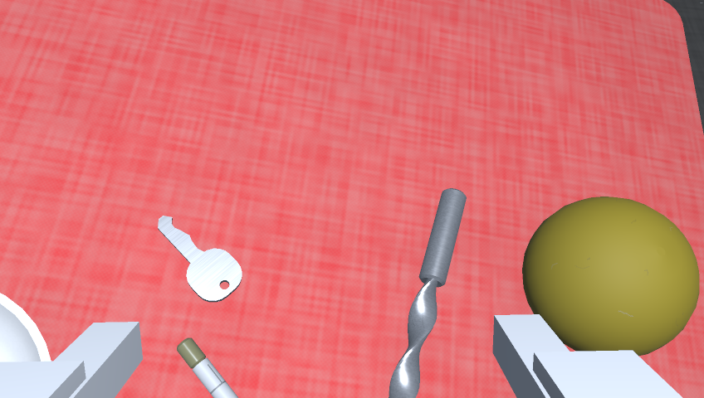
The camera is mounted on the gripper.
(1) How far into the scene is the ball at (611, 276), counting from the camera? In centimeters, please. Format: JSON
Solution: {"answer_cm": 20.1}
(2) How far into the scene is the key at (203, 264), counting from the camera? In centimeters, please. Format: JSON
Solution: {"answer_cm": 23.2}
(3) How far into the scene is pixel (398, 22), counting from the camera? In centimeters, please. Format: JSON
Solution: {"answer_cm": 30.9}
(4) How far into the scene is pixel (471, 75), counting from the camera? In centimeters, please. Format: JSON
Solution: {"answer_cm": 30.4}
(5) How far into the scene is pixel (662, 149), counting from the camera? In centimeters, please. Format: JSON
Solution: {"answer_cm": 30.9}
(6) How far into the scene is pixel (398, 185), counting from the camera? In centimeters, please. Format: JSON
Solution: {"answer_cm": 26.8}
